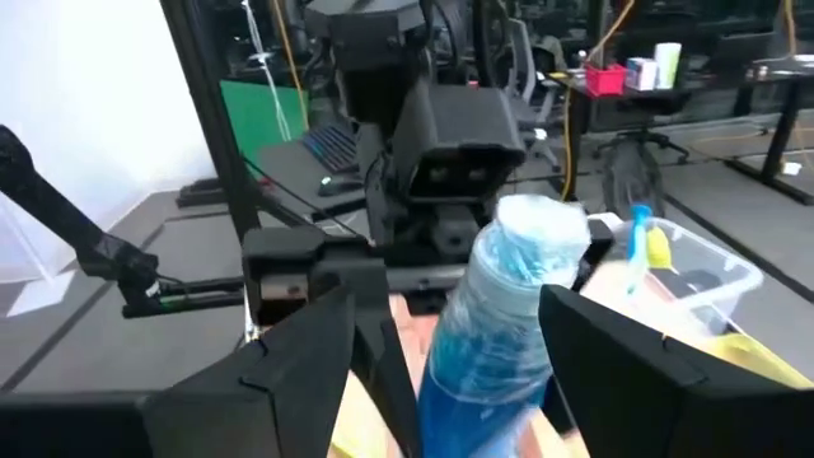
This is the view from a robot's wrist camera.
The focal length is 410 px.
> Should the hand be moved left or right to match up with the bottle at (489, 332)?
right
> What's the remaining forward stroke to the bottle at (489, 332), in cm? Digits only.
1.1
